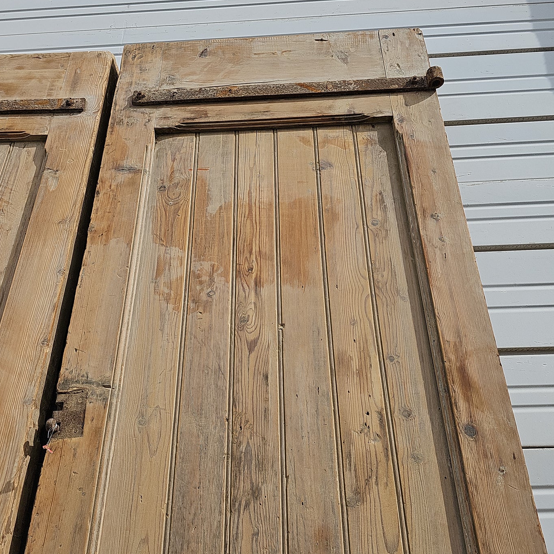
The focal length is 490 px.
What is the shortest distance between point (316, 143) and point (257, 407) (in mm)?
768

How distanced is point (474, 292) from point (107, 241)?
936mm

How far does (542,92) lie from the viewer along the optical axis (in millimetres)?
1850

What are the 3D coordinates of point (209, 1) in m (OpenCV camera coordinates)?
(-0.29, -1.18, 2.12)

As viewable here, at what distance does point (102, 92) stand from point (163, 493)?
1.18 metres

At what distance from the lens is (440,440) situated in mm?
1068

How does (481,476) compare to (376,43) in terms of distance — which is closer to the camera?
(481,476)

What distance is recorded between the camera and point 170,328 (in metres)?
1.21

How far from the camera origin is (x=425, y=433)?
3.53 ft

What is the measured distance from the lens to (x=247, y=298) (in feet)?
4.08

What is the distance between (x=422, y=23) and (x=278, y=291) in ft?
4.75

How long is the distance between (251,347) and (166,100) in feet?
2.64

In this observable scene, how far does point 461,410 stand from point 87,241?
1008mm

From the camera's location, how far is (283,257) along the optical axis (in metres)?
1.29

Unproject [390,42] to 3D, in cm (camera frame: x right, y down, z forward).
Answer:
(36, -75, 157)

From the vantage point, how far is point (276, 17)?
6.74 feet

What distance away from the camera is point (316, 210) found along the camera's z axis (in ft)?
4.42

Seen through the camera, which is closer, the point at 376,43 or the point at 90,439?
the point at 90,439

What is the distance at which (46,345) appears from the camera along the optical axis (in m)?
1.18

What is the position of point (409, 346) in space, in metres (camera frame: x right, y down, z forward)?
(0.32, 0.16, 1.17)

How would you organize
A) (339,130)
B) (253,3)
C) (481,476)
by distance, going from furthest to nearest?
(253,3) > (339,130) > (481,476)

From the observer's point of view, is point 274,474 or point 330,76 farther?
point 330,76

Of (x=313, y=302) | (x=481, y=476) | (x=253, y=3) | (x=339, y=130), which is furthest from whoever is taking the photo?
(x=253, y=3)
